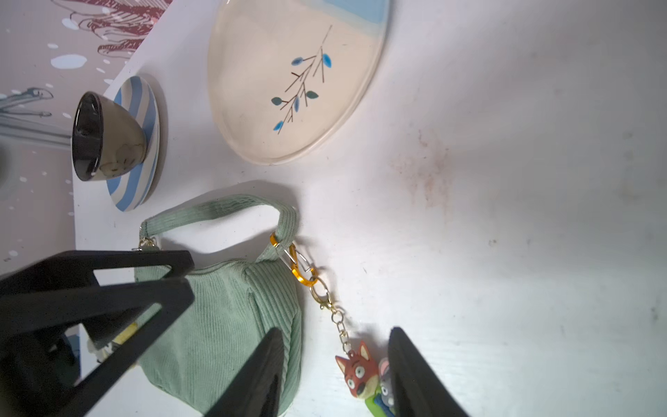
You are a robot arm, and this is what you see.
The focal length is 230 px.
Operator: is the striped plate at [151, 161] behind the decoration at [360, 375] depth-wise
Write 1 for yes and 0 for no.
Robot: 1
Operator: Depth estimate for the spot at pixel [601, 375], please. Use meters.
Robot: ~0.116m
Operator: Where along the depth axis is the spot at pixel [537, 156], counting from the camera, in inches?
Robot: ~5.1in
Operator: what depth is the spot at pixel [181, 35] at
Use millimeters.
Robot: ~320mm
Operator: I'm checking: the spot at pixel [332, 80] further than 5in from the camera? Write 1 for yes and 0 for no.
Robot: 1
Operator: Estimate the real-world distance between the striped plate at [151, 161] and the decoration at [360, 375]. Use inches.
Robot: ~15.1in
